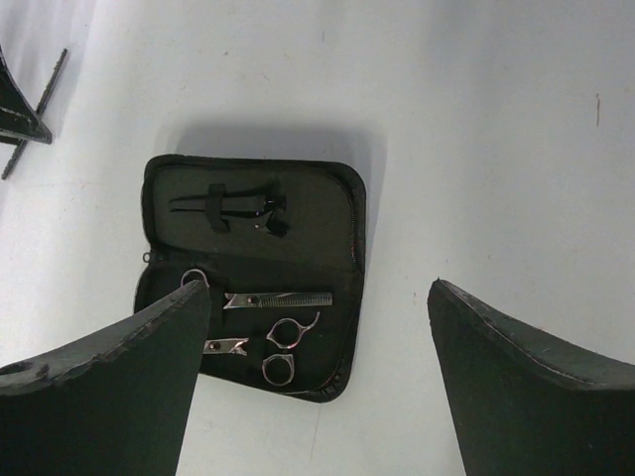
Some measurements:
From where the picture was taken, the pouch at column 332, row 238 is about 34 centimetres away.
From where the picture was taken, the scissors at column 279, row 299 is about 36 centimetres away.
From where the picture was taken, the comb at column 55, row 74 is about 52 centimetres away.
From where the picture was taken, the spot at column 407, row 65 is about 37 centimetres away.
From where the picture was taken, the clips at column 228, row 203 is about 36 centimetres away.
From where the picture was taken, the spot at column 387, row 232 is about 35 centimetres away.
